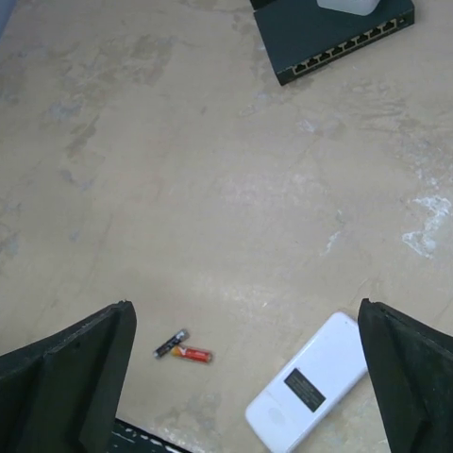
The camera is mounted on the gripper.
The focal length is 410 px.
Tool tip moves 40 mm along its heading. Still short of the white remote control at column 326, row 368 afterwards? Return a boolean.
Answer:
True
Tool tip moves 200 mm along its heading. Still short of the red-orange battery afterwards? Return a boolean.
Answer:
False
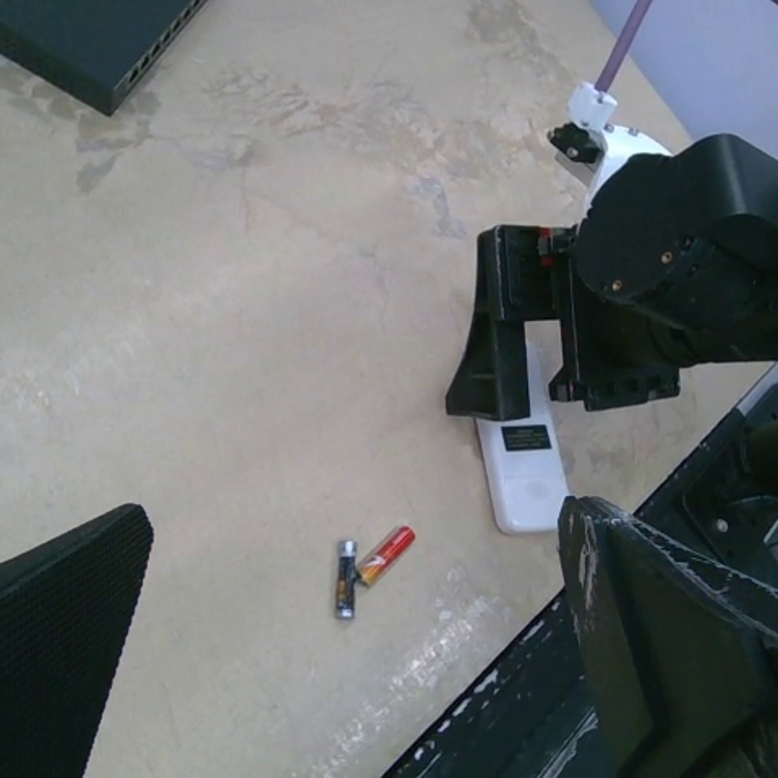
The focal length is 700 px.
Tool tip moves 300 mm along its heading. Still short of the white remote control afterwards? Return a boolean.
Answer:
False
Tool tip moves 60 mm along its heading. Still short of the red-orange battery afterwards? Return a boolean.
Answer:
True
